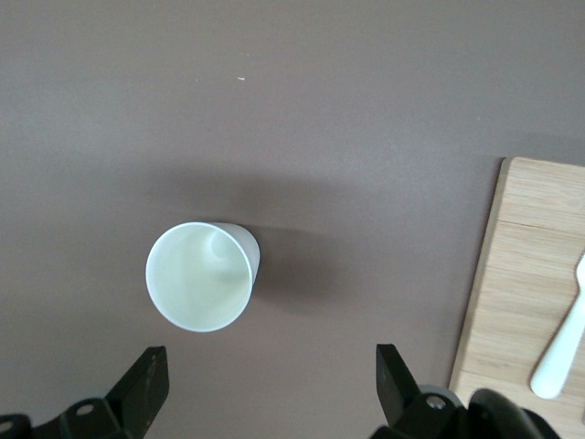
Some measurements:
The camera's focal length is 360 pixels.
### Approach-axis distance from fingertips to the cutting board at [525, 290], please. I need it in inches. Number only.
4.5

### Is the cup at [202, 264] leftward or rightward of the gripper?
left

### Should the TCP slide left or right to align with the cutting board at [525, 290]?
right

